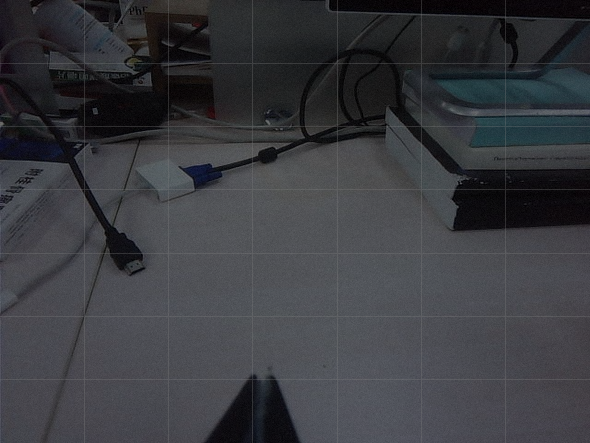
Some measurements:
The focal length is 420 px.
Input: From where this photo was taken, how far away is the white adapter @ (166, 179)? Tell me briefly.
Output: Depth: 0.419 meters.
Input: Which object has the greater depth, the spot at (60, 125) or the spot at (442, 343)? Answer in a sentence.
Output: My answer is the spot at (60, 125).
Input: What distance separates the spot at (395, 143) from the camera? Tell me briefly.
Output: Close to 0.515 meters.
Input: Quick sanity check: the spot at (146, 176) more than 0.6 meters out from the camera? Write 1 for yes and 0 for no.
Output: 0
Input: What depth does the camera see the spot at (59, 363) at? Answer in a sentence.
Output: I'd say 0.261 meters.
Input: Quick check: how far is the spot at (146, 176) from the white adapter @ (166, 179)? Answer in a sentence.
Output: It comes to 0.021 meters.
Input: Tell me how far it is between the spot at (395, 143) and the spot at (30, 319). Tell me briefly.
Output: 0.410 meters or so.
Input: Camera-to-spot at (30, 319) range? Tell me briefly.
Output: About 0.287 meters from the camera.
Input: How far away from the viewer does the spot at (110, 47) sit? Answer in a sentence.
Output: It's 0.564 meters away.
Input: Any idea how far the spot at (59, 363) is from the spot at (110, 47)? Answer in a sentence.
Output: I'd say 0.454 meters.
